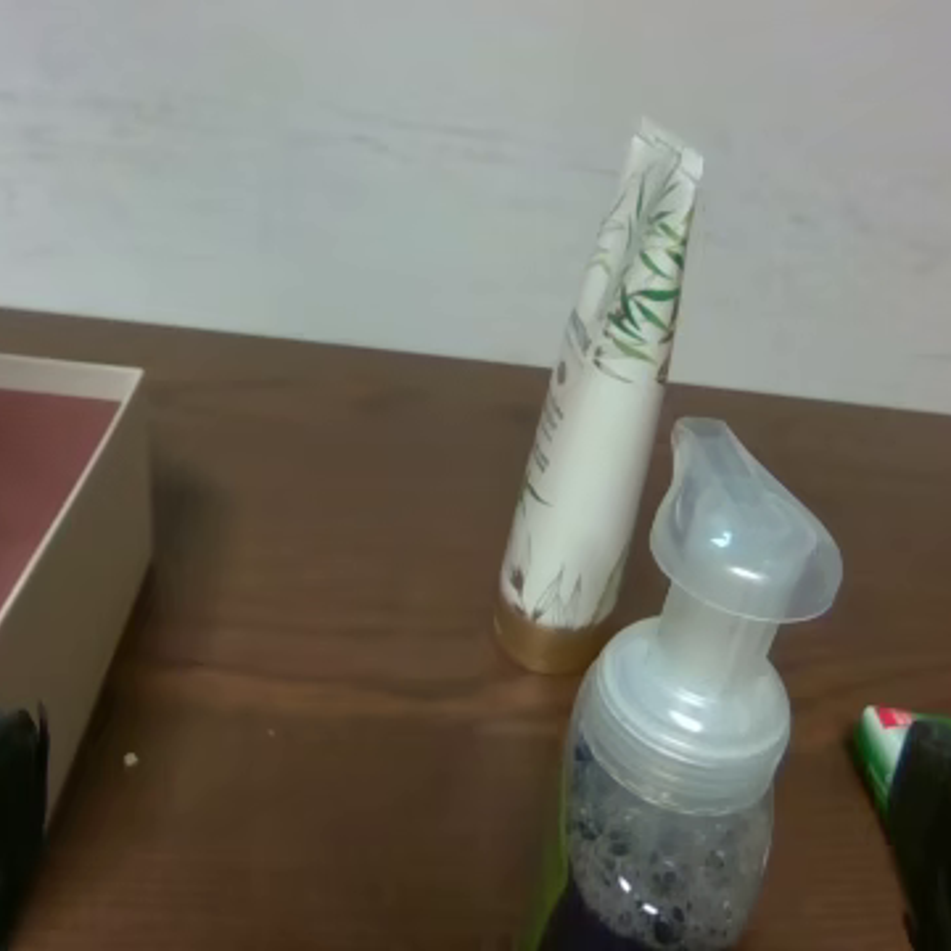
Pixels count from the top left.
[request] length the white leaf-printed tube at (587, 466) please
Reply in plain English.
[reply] Judging from the image, the white leaf-printed tube at (587, 466) is about 20.6 cm long.
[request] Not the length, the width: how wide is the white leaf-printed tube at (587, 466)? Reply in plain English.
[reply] The white leaf-printed tube at (587, 466) measures 3.9 cm across.
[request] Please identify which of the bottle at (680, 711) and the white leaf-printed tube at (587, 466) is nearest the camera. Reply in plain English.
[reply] Of the bottle at (680, 711) and the white leaf-printed tube at (587, 466), the lower depth value goes to the bottle.
